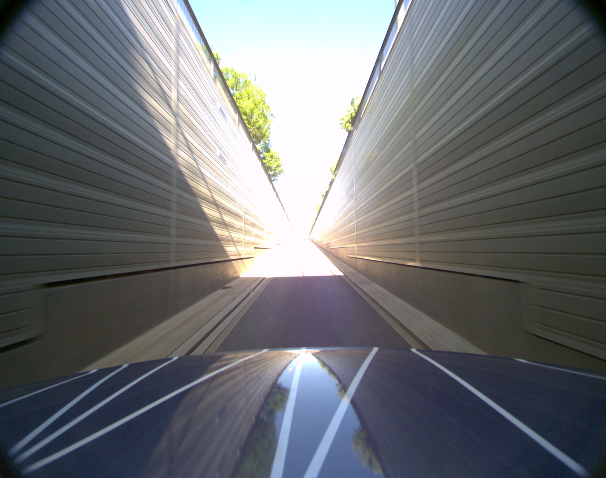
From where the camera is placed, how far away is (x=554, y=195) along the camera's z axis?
1.87 metres

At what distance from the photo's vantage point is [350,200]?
400 inches

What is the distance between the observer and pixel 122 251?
3111 millimetres

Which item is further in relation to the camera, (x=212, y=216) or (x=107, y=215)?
(x=212, y=216)

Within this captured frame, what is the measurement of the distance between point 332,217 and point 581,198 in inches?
586

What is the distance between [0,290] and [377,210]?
6823 mm

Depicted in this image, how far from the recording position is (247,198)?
9853 mm

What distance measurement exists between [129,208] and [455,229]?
489 centimetres

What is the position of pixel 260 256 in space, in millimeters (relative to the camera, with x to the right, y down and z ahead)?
(-2629, 909, 12800)

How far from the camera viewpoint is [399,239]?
495 centimetres

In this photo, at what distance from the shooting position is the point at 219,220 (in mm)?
6621

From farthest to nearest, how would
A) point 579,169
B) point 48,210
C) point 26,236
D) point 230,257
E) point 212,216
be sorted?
point 230,257, point 212,216, point 48,210, point 26,236, point 579,169

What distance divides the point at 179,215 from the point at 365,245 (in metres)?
5.88

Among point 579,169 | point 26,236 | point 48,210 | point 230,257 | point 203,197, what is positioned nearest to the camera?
point 579,169

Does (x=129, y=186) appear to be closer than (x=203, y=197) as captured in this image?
Yes

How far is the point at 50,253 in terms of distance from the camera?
2.24 metres

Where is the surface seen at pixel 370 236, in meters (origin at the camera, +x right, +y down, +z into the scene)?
(2.23, -0.16, 7.16)

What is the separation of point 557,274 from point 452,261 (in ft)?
4.40

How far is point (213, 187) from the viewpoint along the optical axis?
6203 mm

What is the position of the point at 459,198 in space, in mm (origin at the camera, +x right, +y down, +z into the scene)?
(2201, -604, 3023)

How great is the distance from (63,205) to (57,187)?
19 centimetres

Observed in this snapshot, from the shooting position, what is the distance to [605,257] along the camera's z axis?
62.0 inches

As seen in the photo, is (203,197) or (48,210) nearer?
(48,210)
